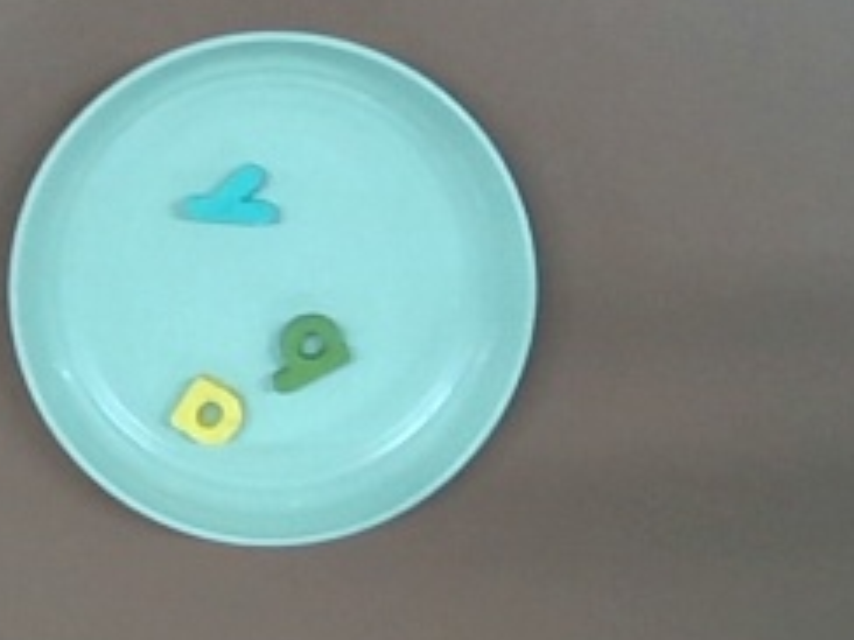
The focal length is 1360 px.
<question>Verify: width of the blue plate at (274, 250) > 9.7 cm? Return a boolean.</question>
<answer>True</answer>
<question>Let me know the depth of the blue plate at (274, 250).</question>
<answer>It's about 20.7 in away.</answer>
